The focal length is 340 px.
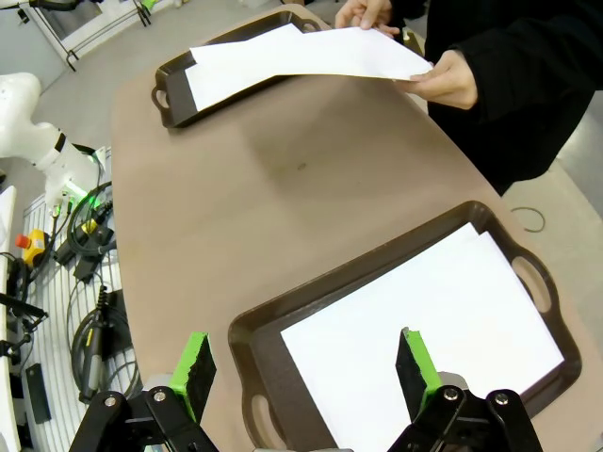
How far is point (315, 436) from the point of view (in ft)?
1.162

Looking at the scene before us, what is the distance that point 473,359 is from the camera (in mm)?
357

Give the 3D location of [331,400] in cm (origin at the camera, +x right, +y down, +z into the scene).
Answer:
(3.4, 19.8, 37.1)

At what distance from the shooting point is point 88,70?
281.7 centimetres

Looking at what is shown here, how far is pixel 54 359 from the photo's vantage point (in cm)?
63.9

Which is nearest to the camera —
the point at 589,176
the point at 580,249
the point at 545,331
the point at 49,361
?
the point at 545,331

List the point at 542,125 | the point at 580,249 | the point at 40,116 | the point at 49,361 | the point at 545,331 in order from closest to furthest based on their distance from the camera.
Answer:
the point at 545,331 < the point at 542,125 < the point at 49,361 < the point at 580,249 < the point at 40,116

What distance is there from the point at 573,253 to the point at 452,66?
1356 millimetres

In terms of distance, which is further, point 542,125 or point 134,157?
point 134,157

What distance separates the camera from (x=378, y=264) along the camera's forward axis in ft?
1.412

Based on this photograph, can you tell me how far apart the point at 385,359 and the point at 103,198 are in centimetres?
81.7

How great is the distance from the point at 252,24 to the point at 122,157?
0.472 metres

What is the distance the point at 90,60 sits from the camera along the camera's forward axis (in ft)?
9.568

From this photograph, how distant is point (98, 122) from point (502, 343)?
9.298 ft

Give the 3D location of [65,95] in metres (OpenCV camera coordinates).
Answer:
(-2.443, -1.427, 2.683)

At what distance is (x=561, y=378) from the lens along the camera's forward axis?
0.310 meters

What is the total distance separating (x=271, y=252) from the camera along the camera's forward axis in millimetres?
484

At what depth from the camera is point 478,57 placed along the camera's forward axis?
333mm

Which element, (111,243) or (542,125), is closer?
(542,125)

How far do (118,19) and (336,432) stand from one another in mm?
4314

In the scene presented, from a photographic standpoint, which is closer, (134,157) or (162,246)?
(162,246)

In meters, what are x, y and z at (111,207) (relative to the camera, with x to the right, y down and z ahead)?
(-0.500, -0.069, 0.791)

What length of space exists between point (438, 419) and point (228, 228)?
46.8cm
